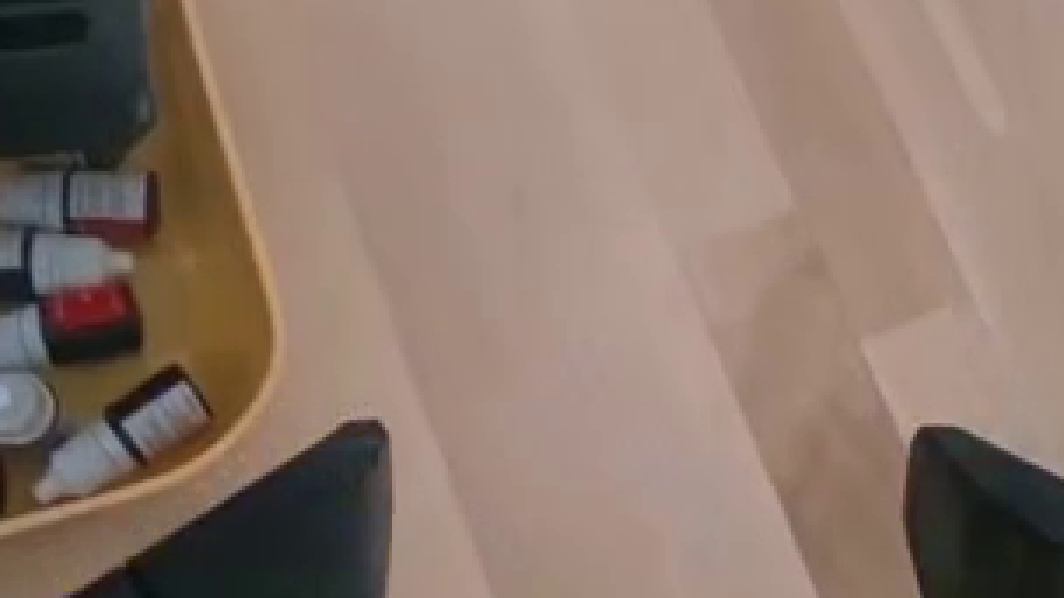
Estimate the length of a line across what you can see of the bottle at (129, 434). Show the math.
Real size ≈ 4.9 cm
Endpoints: (36, 497), (199, 388)
Apparent size = sqrt((199 - 36)^2 + (497 - 388)^2) = 196 px
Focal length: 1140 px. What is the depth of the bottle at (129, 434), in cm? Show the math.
Distance from the camera = focal length * real size / apparent size = 1140 * 4.9 / 196 = 28.5 cm
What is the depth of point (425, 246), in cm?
35.0
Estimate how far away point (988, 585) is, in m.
0.090
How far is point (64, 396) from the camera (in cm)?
30.9
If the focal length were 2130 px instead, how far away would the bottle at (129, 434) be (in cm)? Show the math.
Distance from the camera = focal length * real size / apparent size = 2130 * 4.9 / 196 = 53.2 cm
